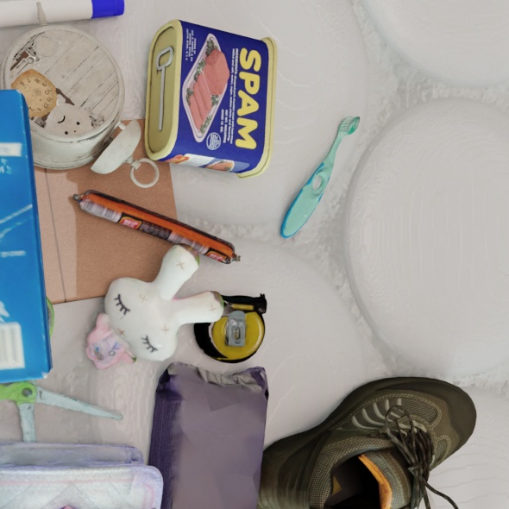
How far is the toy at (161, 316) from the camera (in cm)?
64.4
